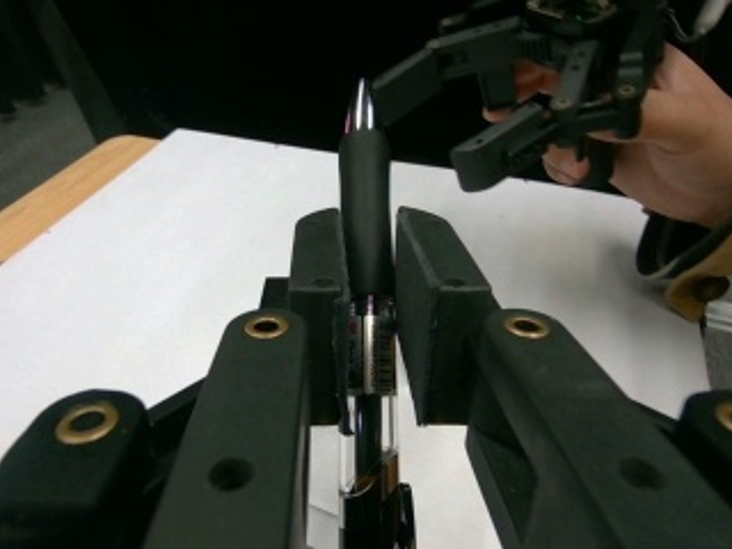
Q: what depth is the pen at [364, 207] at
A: about 9.8 cm
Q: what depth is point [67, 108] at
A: about 219.8 cm
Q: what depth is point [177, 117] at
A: about 120.8 cm
